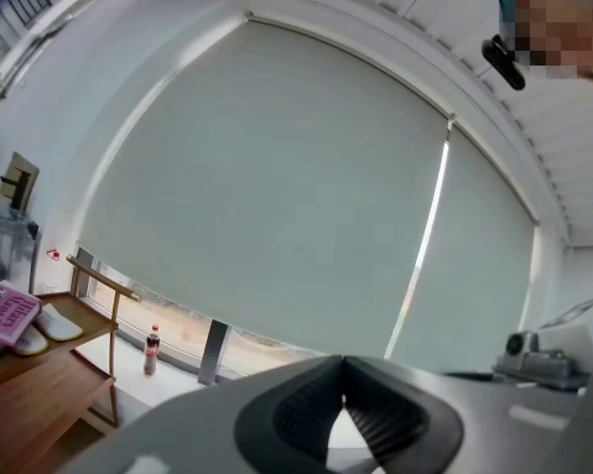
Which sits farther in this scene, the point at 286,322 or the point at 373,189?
the point at 373,189

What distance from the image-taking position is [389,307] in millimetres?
807

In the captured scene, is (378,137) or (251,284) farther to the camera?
(378,137)

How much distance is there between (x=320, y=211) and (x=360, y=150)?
0.412 meters

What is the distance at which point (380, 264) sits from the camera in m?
0.833

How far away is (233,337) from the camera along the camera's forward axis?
2.924 ft

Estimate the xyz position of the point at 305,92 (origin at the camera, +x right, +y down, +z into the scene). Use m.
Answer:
(0.011, -0.801, 0.929)

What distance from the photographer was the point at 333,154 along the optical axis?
2.913 ft

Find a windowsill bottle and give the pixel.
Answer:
(150,349)

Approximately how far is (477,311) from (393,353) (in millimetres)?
776

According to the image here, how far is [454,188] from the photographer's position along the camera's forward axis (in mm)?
954

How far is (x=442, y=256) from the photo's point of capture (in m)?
0.876

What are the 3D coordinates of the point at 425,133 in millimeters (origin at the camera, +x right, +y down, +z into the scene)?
(802, -730, 987)

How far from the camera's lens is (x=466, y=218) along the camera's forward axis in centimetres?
93.5

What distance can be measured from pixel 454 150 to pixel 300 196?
47.31 inches

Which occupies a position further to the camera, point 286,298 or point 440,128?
point 440,128

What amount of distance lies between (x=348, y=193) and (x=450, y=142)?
97.1cm

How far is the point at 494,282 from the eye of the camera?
90.1cm
